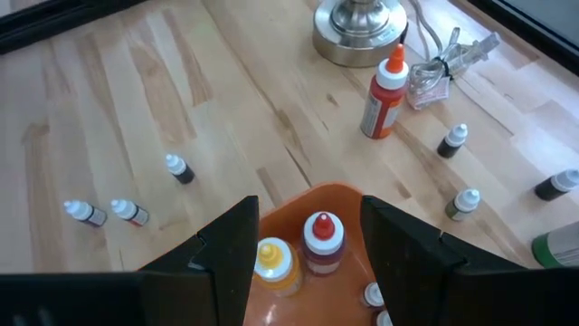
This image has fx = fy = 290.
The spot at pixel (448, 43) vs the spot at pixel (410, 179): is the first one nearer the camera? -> No.
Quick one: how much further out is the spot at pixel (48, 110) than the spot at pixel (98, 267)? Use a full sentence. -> Taking the spot at pixel (98, 267) as the reference, the spot at pixel (48, 110) is farther away by 0.114 meters.
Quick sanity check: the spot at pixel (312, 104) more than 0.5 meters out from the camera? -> No.
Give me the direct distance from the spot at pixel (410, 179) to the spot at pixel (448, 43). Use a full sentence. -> A straight line from the spot at pixel (410, 179) to the spot at pixel (448, 43) would be 0.224 meters long.
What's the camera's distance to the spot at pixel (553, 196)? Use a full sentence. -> From the viewpoint of this photo, the spot at pixel (553, 196) is 0.286 meters away.
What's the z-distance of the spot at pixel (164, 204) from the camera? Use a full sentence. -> The spot at pixel (164, 204) is at a depth of 0.329 meters.
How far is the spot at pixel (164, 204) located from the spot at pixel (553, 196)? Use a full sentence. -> A straight line from the spot at pixel (164, 204) to the spot at pixel (553, 196) would be 0.402 meters long.
